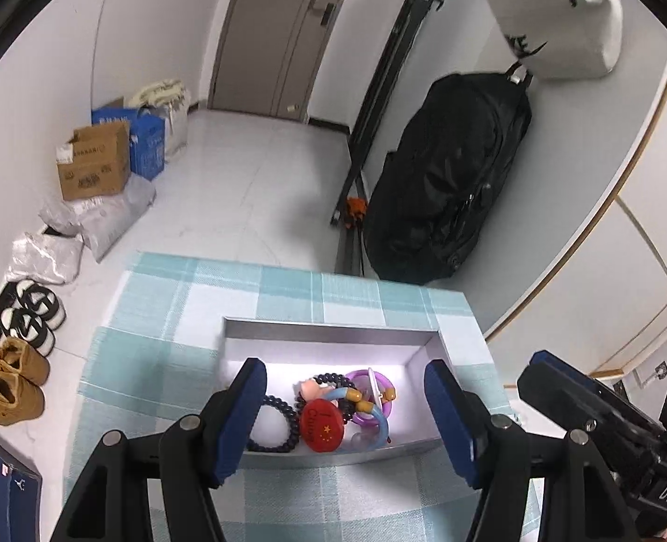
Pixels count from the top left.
What is the distance between the camera and the teal checked tablecloth seen at (344, 508), in inches? No need to be exact.

~6in

Give the depth of the large black bag seen at (443, 176) relative to the camera. Use inches. No need to be exact.

~16in

Tell me the distance from the camera to the grey box seen at (330, 333). Use inches. No need to be exact.

~9in

How far apart, point to point, are the teal checked tablecloth seen at (344, 508) and the large black bag seen at (443, 176), in inches? No need to be exact.

~17in

Checking: how far is the red China badge seen at (323, 425) from the grey box seen at (330, 333), in inches? No need to be exact.

~3in

Estimate, in the real 3D scene, the distance from the point at (332, 131) to the point at (566, 169). Use inches. No need to be exact.

~87in

What's the distance to the point at (319, 224) from the camera position, in inches? No need to be exact.

~46in

